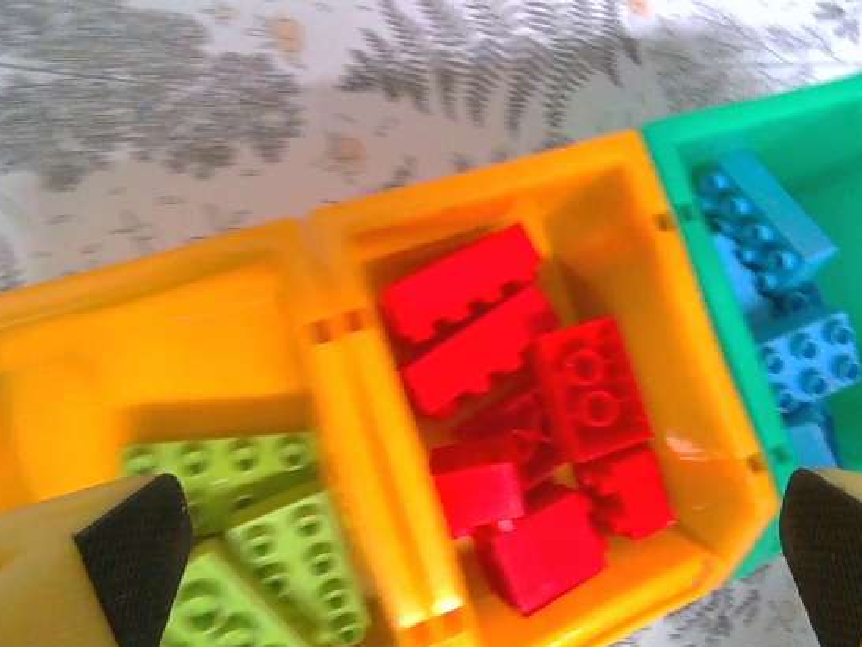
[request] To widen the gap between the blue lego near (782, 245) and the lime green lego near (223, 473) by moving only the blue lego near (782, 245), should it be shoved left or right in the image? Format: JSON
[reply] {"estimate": "right"}
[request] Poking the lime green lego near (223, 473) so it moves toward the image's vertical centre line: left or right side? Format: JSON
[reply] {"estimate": "left"}
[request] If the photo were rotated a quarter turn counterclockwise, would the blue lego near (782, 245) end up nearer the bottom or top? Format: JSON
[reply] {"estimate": "top"}
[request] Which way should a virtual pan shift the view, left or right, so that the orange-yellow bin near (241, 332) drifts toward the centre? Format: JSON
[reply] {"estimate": "left"}
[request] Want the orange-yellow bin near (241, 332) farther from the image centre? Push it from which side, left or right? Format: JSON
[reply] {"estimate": "right"}
